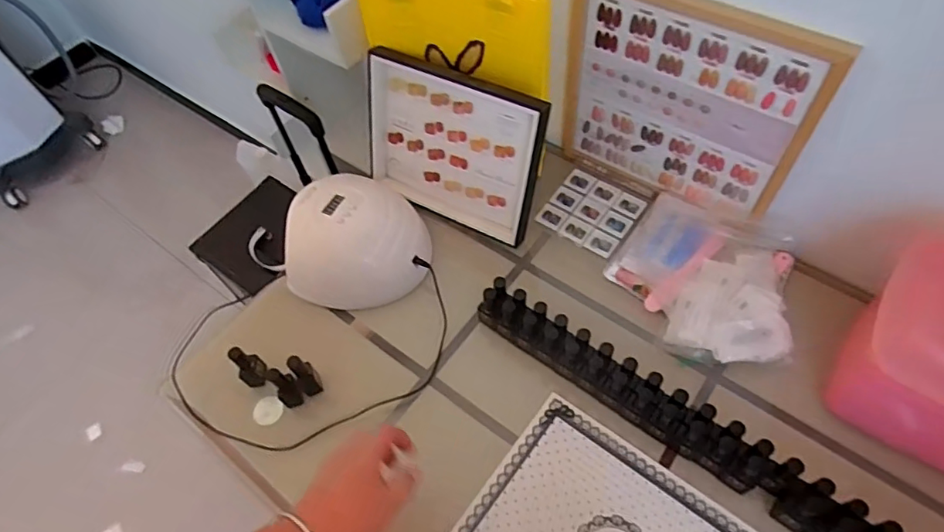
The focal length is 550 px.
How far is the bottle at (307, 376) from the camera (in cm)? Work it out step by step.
Endpoints: (293, 355), (316, 394)
Physical span ~ 5.9 cm
Span in pixels = sqrt((316 - 293)**2 + (394 - 355)**2) = 45 px
Distance from the camera = focal length * physical span / span in pixels = 550 * 5.9 / 45 = 72.1 cm
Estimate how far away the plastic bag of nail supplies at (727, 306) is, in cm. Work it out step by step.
Endpoints: (662, 335), (792, 335)
Physical span ~ 17.6 cm
Span in pixels = 792 - 662 = 130 px
Distance from the camera = focal length * physical span / span in pixels = 550 * 17.6 / 130 = 74.5 cm
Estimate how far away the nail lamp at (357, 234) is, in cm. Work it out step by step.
Endpoints: (284, 241), (431, 242)
Physical span ~ 22.0 cm
Span in pixels = sqrt((431 - 284)**2 + (242 - 241)**2) = 147 px
Distance from the camera = focal length * physical span / span in pixels = 550 * 22.0 / 147 = 82.3 cm
